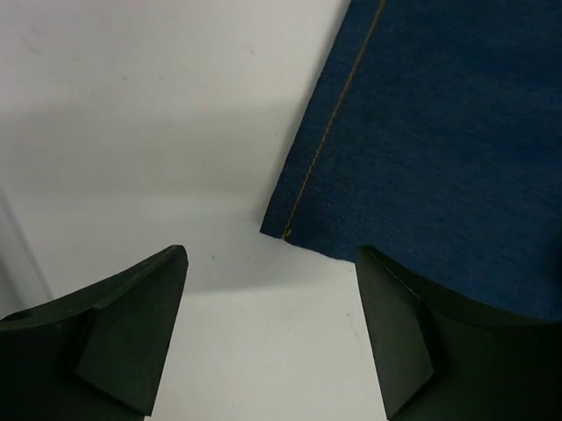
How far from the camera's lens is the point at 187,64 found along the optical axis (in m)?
0.14

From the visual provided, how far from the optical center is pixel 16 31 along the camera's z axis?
0.462 ft

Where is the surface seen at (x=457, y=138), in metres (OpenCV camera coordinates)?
(0.079, -0.033, 0.151)

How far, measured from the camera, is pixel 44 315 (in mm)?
74

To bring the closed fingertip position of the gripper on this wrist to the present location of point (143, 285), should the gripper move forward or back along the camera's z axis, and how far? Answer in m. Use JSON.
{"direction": "back", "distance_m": 0.043}

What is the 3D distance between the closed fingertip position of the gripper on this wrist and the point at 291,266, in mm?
38

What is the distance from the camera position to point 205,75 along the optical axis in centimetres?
14.7

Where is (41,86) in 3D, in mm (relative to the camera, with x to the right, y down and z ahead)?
(-105, -56, 149)

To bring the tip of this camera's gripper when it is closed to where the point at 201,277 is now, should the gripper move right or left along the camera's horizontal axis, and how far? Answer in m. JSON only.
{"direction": "left", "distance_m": 0.037}

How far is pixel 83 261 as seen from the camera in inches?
7.26

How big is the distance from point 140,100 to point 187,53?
0.03 m

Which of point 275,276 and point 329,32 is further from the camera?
point 275,276

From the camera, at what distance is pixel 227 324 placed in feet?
0.65

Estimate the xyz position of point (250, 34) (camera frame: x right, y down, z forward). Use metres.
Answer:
(-0.012, -0.074, 0.140)

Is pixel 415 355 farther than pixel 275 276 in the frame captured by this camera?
No

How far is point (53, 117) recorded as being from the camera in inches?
6.08

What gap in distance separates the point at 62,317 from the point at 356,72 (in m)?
0.13

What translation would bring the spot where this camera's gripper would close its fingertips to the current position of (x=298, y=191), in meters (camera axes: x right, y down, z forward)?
(0.014, -0.027, 0.015)

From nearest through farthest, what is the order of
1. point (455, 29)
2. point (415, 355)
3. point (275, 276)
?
point (415, 355) → point (455, 29) → point (275, 276)

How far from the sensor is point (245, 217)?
172mm

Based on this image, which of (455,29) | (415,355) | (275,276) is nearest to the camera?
(415,355)

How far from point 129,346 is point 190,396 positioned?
0.15m

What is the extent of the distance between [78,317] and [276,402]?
0.19 metres

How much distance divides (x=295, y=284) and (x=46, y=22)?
164mm

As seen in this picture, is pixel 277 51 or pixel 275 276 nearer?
pixel 277 51

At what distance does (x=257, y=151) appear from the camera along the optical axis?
159mm

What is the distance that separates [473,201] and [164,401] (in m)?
0.23
